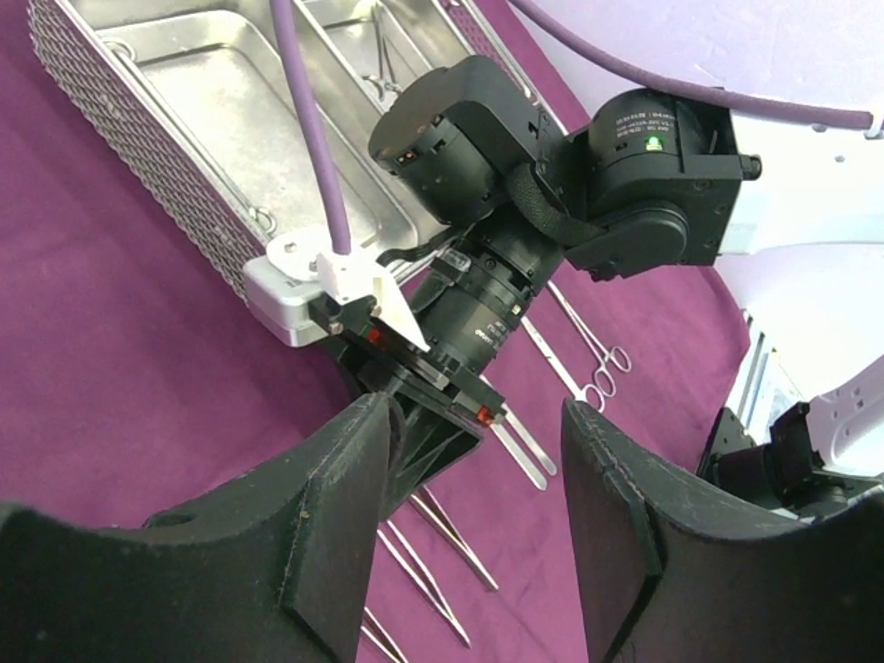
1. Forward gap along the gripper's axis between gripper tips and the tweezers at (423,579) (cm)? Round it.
4
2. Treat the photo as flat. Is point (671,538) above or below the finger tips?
Below.
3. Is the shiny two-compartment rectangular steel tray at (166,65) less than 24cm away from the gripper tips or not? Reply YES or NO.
NO.
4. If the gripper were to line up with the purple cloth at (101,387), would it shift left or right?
left
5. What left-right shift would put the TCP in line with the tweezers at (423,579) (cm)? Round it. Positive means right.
-3
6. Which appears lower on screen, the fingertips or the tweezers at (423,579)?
The tweezers at (423,579).
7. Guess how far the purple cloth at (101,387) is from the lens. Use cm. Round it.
30
